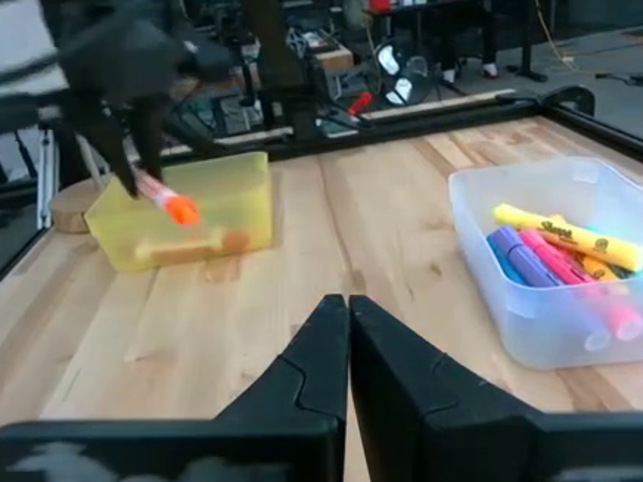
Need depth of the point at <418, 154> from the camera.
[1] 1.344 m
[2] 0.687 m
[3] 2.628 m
[2]
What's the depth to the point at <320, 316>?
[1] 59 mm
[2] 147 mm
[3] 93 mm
[3]
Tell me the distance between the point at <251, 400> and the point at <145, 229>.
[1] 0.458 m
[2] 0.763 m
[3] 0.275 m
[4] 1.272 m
[1]
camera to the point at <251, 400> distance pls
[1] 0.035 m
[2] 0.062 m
[2]
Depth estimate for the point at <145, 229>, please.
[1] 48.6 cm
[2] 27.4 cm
[1]
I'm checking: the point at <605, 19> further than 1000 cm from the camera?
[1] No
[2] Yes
[1]
